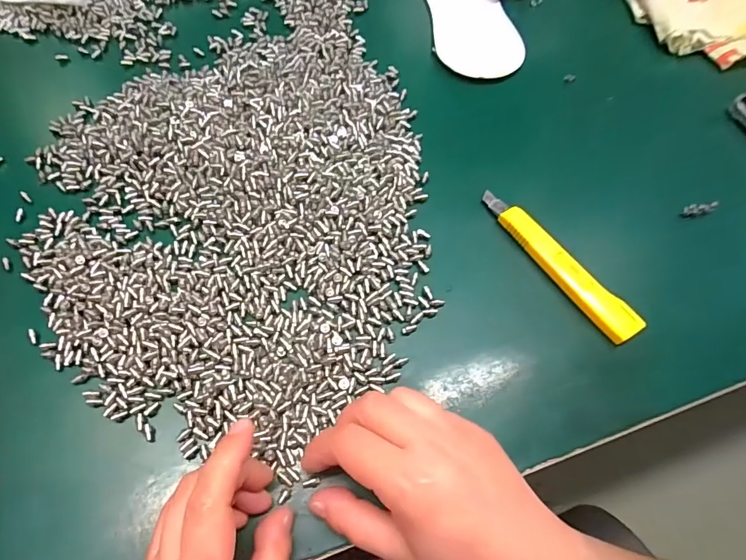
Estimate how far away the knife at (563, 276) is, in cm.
29.3
